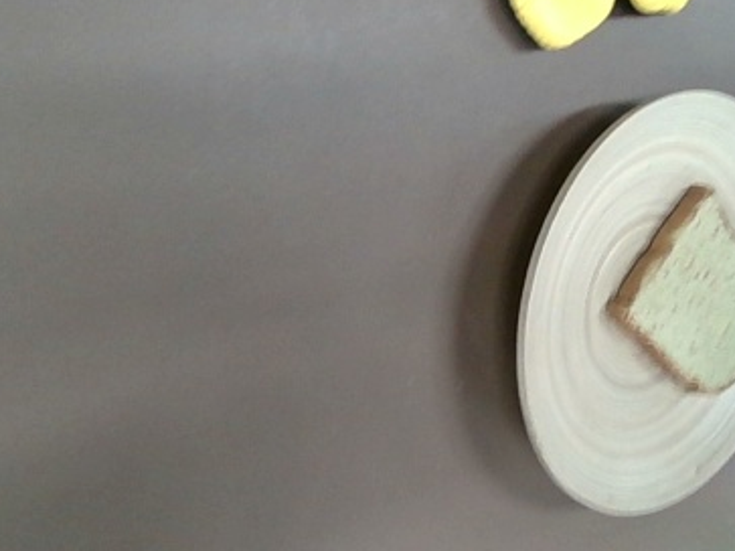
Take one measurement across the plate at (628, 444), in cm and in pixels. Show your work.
True span ≈ 30.4 cm
Edges: (600, 508), (718, 93)
Span in pixels = √((718 − 600)² + (508 − 93)²) = 431 px
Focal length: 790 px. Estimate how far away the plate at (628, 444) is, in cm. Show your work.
Distance = focal length × true span / span in pixels = 790 × 30.4 / 431 = 55.7 cm
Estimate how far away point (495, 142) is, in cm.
48.1
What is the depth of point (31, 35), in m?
0.33
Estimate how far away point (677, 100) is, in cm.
51.9
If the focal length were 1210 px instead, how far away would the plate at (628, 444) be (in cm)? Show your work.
Distance = focal length × true span / span in pixels = 1210 × 30.4 / 431 = 85.3 cm
